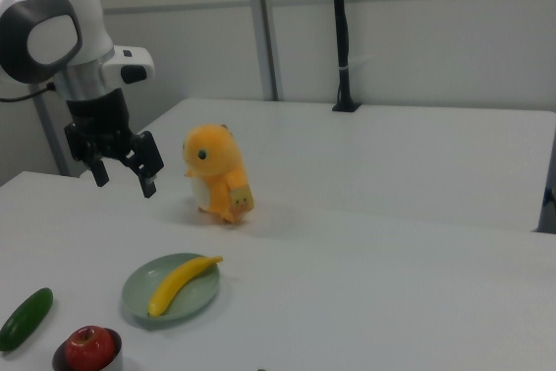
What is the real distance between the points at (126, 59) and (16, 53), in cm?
16.0
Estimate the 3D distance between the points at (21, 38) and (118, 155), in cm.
23.2
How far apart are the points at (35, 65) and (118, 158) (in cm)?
20.8
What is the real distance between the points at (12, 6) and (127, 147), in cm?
24.4
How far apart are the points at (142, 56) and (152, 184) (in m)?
0.182
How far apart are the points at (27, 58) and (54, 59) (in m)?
0.032
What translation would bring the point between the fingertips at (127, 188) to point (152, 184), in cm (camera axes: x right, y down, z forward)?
4.6, -0.3, -3.8
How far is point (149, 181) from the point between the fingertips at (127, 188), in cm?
6.2
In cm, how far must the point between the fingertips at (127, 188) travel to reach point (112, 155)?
6.8
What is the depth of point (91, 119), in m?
0.790
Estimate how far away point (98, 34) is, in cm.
74.2
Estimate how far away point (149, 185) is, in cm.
86.4
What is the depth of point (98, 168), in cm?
90.7
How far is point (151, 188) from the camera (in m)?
0.869
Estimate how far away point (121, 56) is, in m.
0.773
